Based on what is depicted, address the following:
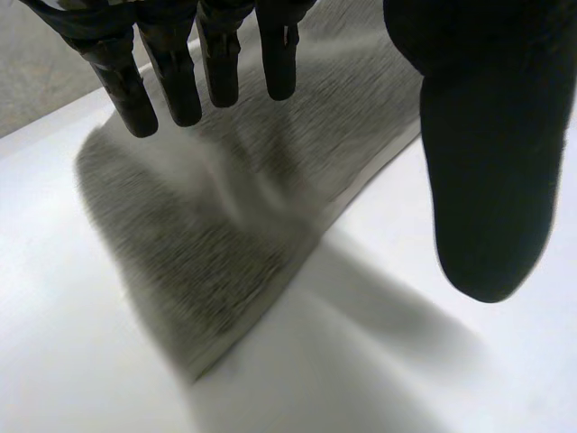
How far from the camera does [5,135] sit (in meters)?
0.59

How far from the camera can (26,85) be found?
573mm

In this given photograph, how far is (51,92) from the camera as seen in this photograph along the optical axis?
23.41 inches

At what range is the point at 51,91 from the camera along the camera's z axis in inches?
23.39

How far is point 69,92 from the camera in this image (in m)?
0.61

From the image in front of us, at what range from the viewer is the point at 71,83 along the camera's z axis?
605 mm
